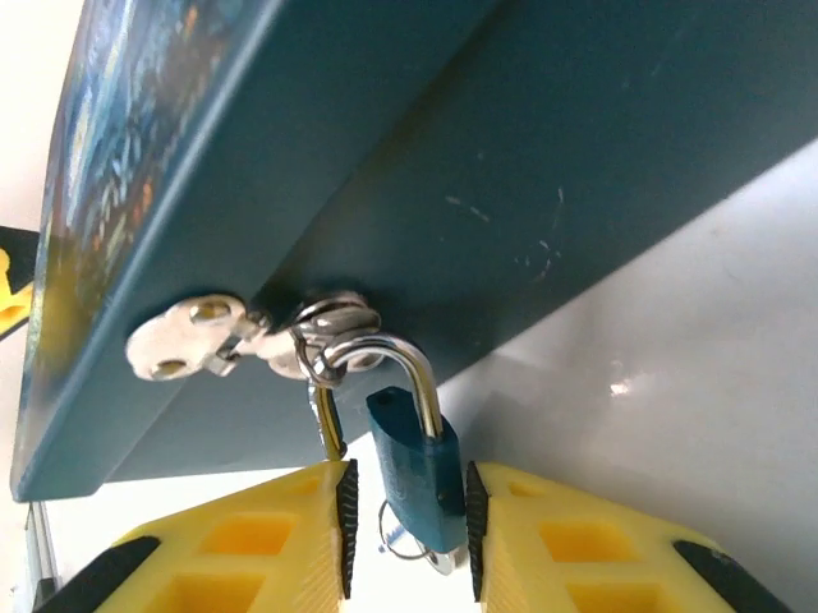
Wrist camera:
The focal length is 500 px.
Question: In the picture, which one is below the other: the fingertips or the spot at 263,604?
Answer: the spot at 263,604

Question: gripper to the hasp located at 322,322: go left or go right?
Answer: left

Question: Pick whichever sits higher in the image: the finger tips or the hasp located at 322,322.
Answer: the hasp located at 322,322

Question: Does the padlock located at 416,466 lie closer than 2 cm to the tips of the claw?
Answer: yes

